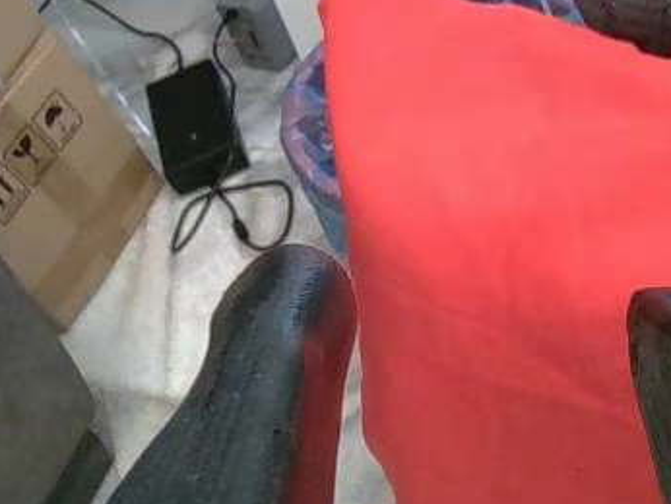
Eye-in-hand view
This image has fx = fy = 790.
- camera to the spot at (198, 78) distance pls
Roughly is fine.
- 112 centimeters
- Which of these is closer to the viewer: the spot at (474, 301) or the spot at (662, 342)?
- The spot at (662, 342)
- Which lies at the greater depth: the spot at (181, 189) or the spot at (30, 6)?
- The spot at (181, 189)
